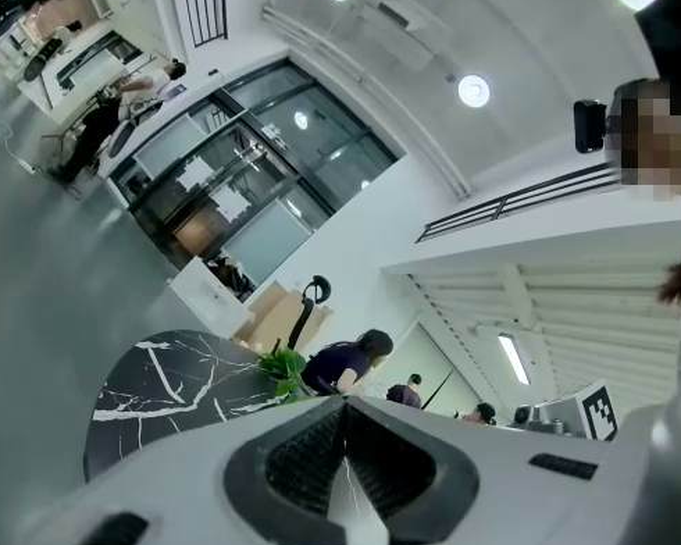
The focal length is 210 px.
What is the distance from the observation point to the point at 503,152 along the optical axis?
3004 millimetres

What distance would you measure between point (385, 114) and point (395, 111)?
0.911ft

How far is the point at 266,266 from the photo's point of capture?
10.849 feet

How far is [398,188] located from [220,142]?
10.993ft

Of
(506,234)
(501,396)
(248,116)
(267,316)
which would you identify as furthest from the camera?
(501,396)

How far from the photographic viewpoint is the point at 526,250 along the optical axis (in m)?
1.366

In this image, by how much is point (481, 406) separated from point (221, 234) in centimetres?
399.1

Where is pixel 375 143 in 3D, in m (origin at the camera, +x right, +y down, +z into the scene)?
(0.745, -2.777, 4.180)

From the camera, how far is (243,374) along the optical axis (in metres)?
0.419

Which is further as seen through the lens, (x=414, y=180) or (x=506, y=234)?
(x=414, y=180)

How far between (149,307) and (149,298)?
18.5cm

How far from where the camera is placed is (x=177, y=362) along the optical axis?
265 millimetres

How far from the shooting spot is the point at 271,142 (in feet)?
11.264

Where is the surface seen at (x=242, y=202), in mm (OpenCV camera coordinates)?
(-1631, -1199, 3304)

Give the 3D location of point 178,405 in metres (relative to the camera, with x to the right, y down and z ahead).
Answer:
(-0.205, 0.161, 0.194)

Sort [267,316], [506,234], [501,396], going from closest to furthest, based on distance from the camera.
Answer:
[506,234], [267,316], [501,396]

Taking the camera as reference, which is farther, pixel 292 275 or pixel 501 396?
pixel 501 396

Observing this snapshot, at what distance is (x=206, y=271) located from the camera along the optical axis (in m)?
2.377

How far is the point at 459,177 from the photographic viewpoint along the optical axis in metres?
3.691

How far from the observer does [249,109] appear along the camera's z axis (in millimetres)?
3381

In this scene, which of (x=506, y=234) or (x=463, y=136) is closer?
(x=506, y=234)

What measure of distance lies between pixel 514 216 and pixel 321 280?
74.29 inches

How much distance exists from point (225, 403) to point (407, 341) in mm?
3837
